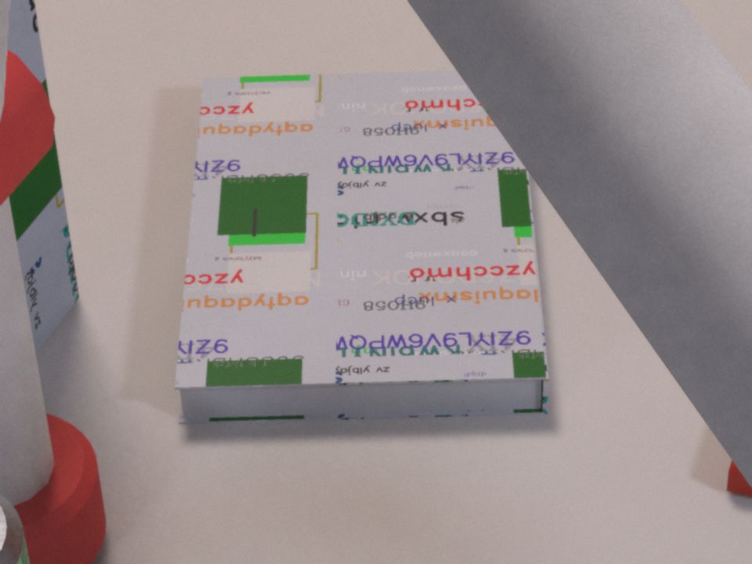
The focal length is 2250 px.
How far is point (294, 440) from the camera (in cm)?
81.2
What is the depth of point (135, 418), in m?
0.824
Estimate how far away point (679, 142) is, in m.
0.373
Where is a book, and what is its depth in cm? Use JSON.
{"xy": [357, 254], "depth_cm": 86.5}
